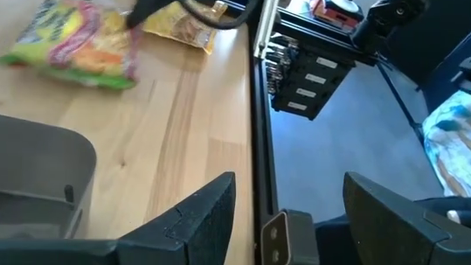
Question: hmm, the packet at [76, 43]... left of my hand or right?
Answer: Looks like left.

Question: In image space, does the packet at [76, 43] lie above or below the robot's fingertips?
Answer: In the 2D image, the packet at [76, 43] is above the robot's fingertips.

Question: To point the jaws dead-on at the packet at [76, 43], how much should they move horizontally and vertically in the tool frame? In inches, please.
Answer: The gripper should go 7.6 inches left and 1.7 inches up.

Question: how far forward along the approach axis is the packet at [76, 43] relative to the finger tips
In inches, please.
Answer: 7.6 inches ahead.

